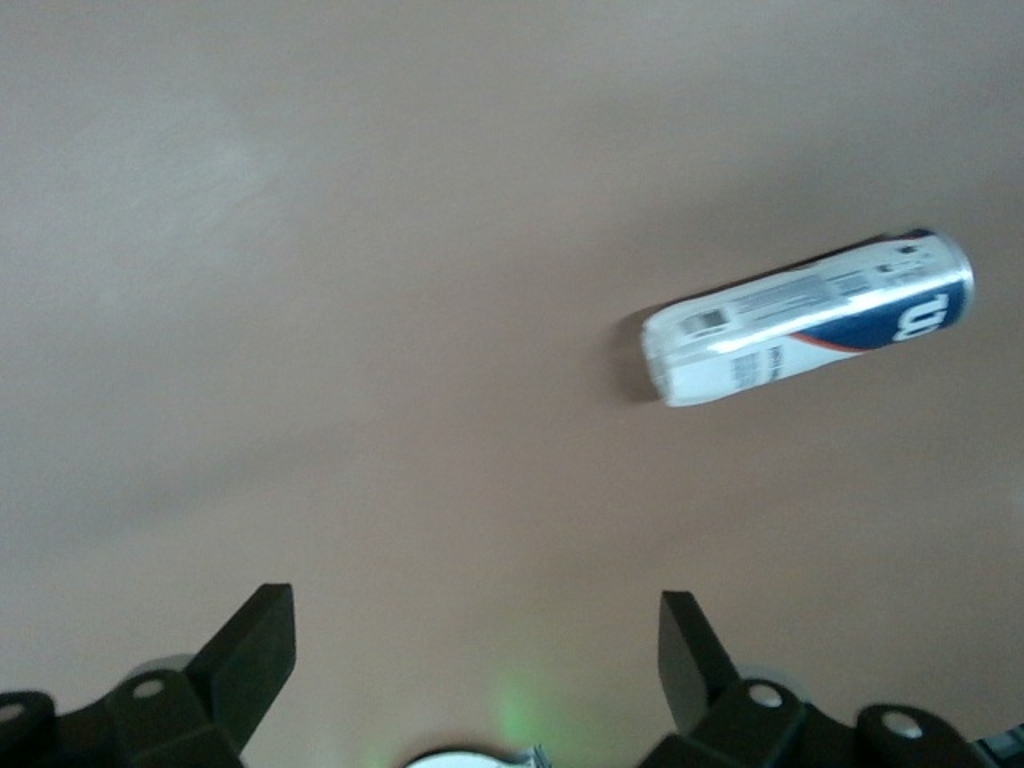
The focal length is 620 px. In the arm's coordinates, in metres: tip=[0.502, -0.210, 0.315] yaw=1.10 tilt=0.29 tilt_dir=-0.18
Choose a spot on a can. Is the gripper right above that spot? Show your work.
Can: at (890, 288)
Where the gripper would land: (465, 321)
Gap right in the image ~ 0.288 m
Gap up in the image ~ 0.028 m
Image right, in the arm's axes = (cos(yaw), sin(yaw)) = (cos(1.10), sin(1.10)) = (0.454, 0.891)
Image up, in the arm's axes = (-sin(yaw), cos(yaw)) = (-0.891, 0.454)
Move = gap right * image right + gap up * image up = 0.288 * (0.454, 0.891) + 0.028 * (-0.891, 0.454) = (0.106, 0.269) m
Goal = tip + move = (0.502, -0.210) + (0.106, 0.269) = (0.608, 0.059) m
Distance to move = sqrt(0.106**2 + 0.269**2) = 0.289 m
Lined up (within 0.02 m)? 0.289 >= 0.02, so no
